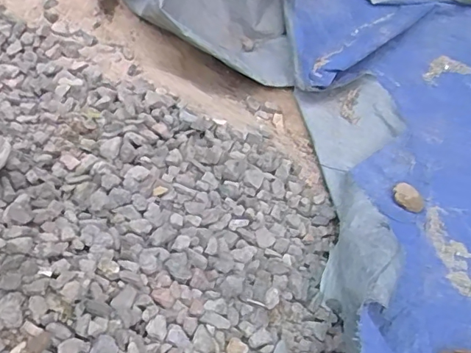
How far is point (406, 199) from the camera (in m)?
0.965
